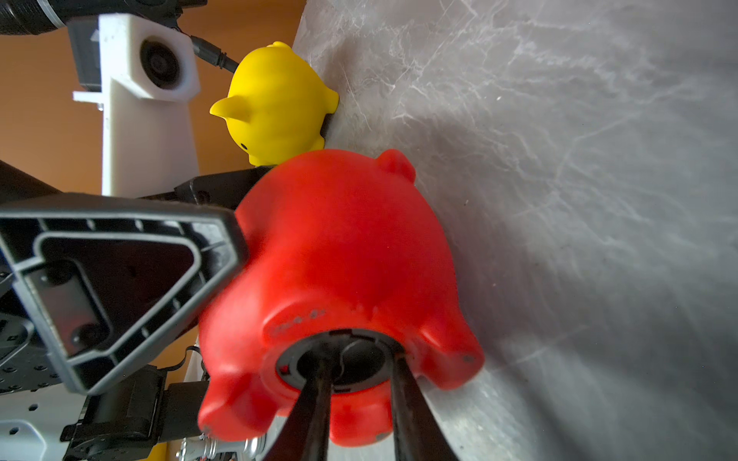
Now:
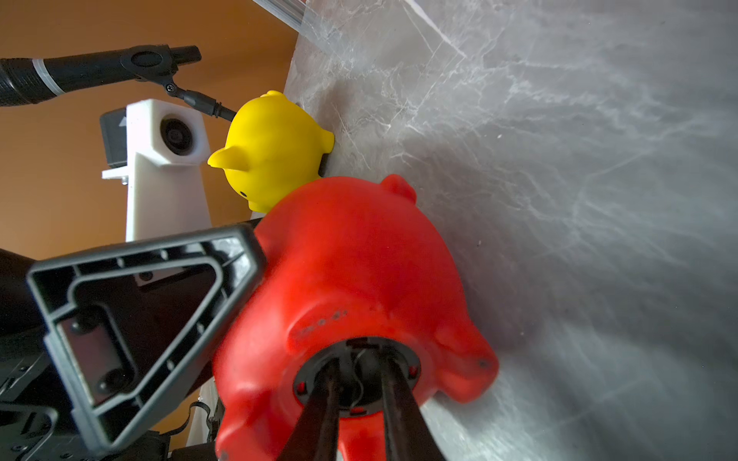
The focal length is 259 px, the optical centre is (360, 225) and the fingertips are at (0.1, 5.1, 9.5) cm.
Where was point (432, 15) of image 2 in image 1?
out of view
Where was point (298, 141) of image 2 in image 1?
[302, 99]
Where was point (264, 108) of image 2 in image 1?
[269, 60]
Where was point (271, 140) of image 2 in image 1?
[274, 94]
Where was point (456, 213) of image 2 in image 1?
[448, 173]
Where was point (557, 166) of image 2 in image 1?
[549, 129]
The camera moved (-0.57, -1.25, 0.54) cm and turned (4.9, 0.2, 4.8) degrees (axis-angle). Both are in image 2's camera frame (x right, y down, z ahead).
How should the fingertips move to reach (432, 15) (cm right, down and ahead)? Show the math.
In image 1: out of view, so can't triangulate
Depth: about 20.0 cm
Right of the camera: about 5.6 cm
Down from the camera: about -15.1 cm
From the fingertips = (right, down, depth) - fingertips = (5.6, -15.1, 20.0) - (0.1, 5.1, 9.5) = (5.5, -20.2, 10.5) cm
Between the fingers? no
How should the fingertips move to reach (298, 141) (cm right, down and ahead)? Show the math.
In image 1: (302, 99)
Lens distortion: small, but non-square pixels can throw off triangulation
Depth: about 26.2 cm
Right of the camera: about -6.3 cm
Down from the camera: about -7.8 cm
From the fingertips = (right, down, depth) - fingertips = (-6.3, -7.8, 26.2) - (0.1, 5.1, 9.5) = (-6.4, -12.9, 16.7) cm
Between the fingers? no
